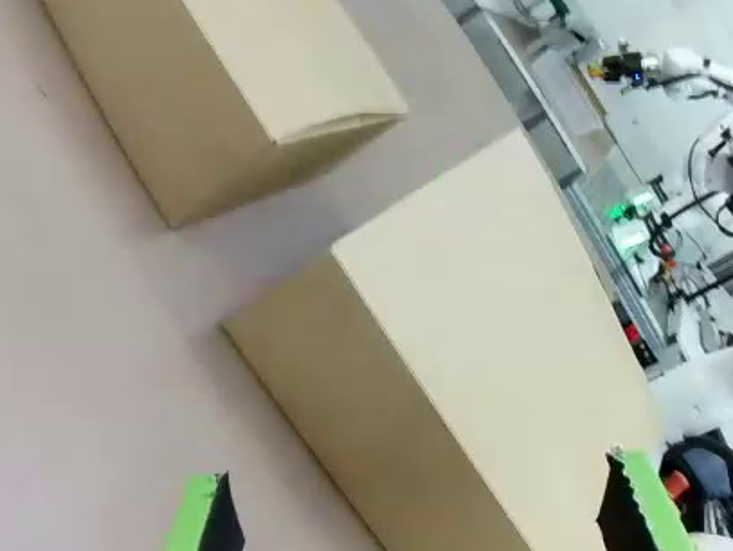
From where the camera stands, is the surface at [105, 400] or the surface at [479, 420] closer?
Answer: the surface at [105, 400]
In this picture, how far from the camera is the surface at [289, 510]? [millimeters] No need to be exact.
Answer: 324 mm
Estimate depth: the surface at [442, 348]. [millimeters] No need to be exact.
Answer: 321 mm
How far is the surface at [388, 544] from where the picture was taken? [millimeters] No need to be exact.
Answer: 358 mm
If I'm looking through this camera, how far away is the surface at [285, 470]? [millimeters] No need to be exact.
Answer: 335 mm
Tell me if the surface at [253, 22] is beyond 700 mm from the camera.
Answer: no
